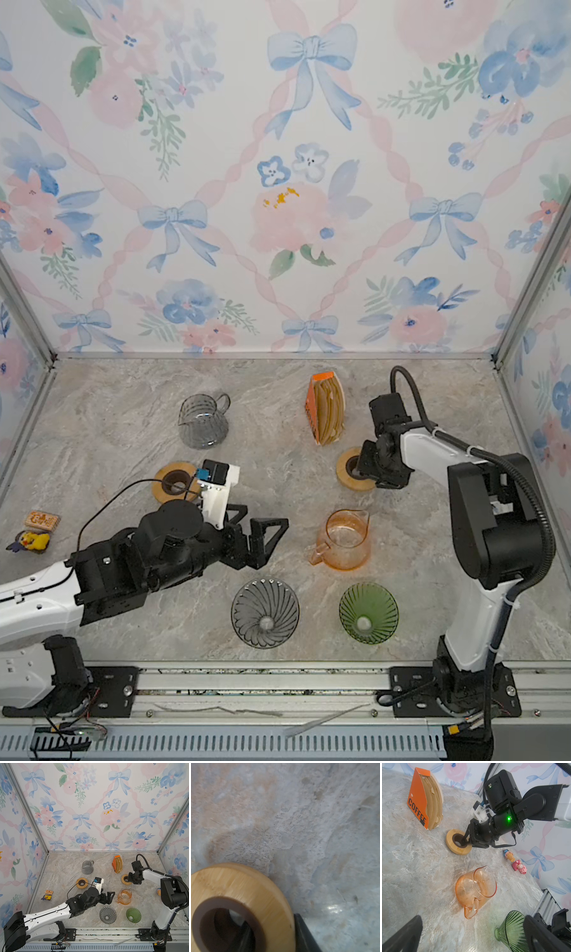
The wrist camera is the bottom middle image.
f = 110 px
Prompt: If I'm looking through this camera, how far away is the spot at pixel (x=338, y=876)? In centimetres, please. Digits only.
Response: 9.8

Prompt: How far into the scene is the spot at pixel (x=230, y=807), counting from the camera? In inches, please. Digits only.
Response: 3.6

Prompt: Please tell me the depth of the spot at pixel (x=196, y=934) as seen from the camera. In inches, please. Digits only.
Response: 3.2

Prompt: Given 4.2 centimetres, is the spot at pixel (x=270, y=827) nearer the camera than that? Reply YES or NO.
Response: NO

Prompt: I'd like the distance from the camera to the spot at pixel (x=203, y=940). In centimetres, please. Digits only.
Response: 8.3

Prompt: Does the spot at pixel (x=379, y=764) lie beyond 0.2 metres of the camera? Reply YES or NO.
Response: NO

